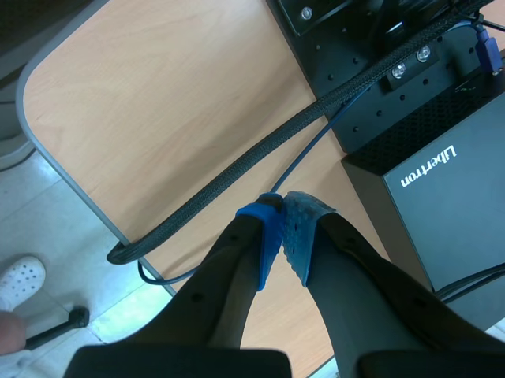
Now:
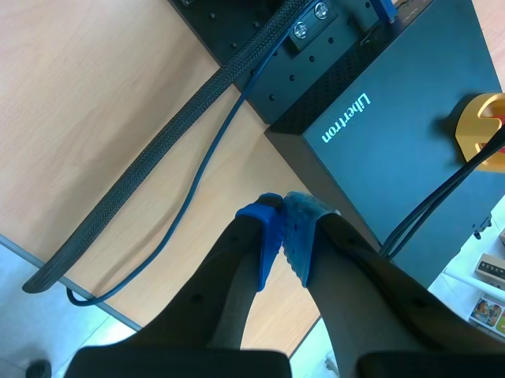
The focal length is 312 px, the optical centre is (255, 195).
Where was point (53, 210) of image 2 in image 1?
[145, 199]
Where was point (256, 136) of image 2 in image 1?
[332, 162]
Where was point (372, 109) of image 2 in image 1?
[457, 162]
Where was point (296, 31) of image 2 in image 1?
[394, 71]
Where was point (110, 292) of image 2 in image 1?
[177, 278]
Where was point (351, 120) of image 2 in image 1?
[433, 170]
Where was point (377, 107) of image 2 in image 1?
[462, 162]
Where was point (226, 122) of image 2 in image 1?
[309, 146]
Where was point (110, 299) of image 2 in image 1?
[175, 283]
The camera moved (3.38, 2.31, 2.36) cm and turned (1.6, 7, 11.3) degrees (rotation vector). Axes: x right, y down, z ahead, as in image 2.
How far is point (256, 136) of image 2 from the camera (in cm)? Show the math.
In image 1: (332, 162)
Lens distortion: small
With the camera's turn undone = (332, 162) rotated by (-1.6, -7, -11.3) degrees = (286, 161)
Disparity in x = 286 - 256 = 30 px
Pixels from centre = 286 - 255 = 31 px
Depth = (focal length * move right - pixels from centre * move ahead) / disparity = (312 * 3.38 - 31 * 2.36) / 30 = (1054.56 - 73.16) / 30 = 981.4 / 30 = 32.7 cm
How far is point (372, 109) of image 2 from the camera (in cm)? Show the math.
In image 1: (457, 162)
Lens distortion: small
With the camera's turn undone = (457, 162) rotated by (-1.6, -7, -11.3) degrees = (398, 140)
Disparity in y = 140 - 109 = 31 px
Pixels from centre = 140 - 195 = -55 px
Depth = (focal length * move down - pixels from centre * move ahead) / disparity = (312 * 2.31 - (-55) * 2.36) / 31 = (720.72 - (-129.8)) / 31 = 850.52 / 31 = 27.4 cm
